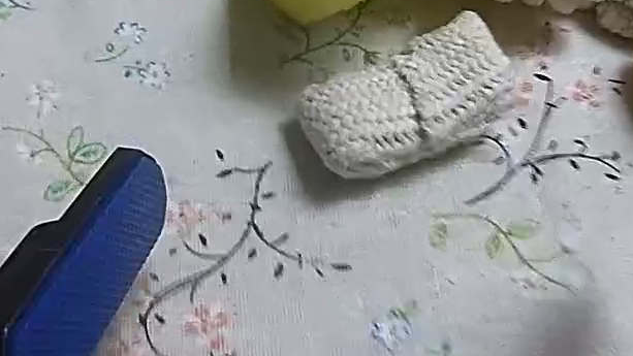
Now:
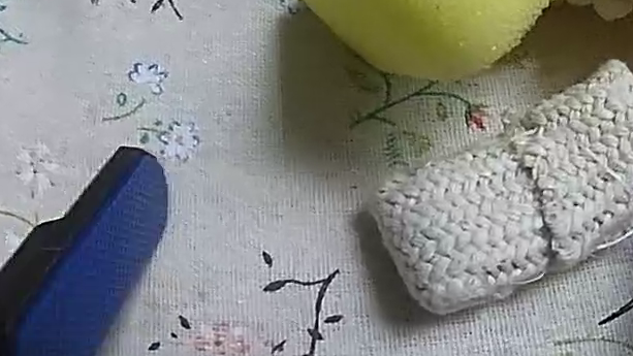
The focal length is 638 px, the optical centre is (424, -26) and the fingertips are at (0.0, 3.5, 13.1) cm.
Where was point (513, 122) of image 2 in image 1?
[395, 54]
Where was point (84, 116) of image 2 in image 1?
[80, 59]
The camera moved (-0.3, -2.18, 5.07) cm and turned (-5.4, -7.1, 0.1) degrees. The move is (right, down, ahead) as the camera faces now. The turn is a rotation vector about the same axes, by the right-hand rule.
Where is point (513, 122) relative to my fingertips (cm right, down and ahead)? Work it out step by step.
In image 1: (395, 54)
Lens distortion: small
Corrected for the turn = (395, 54) rotated by (5.4, 7.1, -0.1) degrees = (474, -7)
Shift in y = -7 - 122 = -129 px
Pixels from centre = -7 - (-26) = 19 px
Depth = (focal length × move down - pixels from centre × move ahead) / shift = (638 × (-2.18) - 19 × 5.07) / (-129) = (-1390.84 - 96.33) / (-129) = -1487.17 / (-129) = 11.5 cm
Right of the camera = (x - centre x) × depth / focal length = (513 - 424) × 11.5 / 638 = 1.6 cm
Down from the camera = (y - centre y) × depth / focal length = (122 - (-26)) × 11.5 / 638 = 2.7 cm
From the fingertips = (right, down, depth) - fingertips = (1.6, 2.7, 11.5) - (0.0, 3.5, 13.1) = (1.6, -0.8, -1.6) cm
Between the fingers? maybe
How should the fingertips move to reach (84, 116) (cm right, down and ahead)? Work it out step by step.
In image 1: (80, 59)
Lens distortion: significant, but it mostly cancels in the depth
Corrected for the turn = (80, 59) rotated by (5.4, 7.1, -0.1) degrees = (178, -4)
Shift in y = -4 - 116 = -120 px
Pixels from centre = -4 - (-26) = 22 px
Depth = (focal length × move down - pixels from centre × move ahead) / shift = (638 × (-2.18) - 22 × 5.07) / (-120) = (-1390.84 - 111.54) / (-120) = -1502.38 / (-120) = 12.5 cm
Right of the camera ≈ -7.6 cm
Down from the camera ≈ 3.2 cm
From the fingertips = (right, down, depth) - fingertips = (-7.6, 3.2, 12.5) - (0.0, 3.5, 13.1) = (-7.6, -0.3, -0.6) cm
Between the fingers? no
